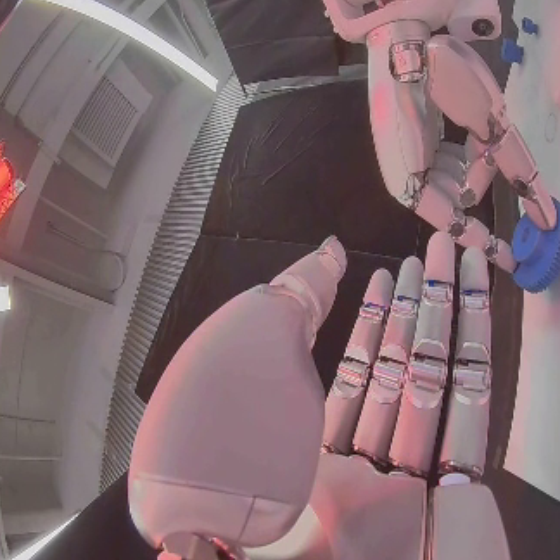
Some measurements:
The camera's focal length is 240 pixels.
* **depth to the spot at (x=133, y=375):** 1181 mm
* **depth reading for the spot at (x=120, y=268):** 1498 mm
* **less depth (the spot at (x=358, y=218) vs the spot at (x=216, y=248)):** the spot at (x=358, y=218)
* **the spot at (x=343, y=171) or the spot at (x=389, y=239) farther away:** the spot at (x=343, y=171)
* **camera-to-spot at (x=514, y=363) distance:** 163 mm
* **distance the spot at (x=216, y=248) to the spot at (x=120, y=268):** 958 mm
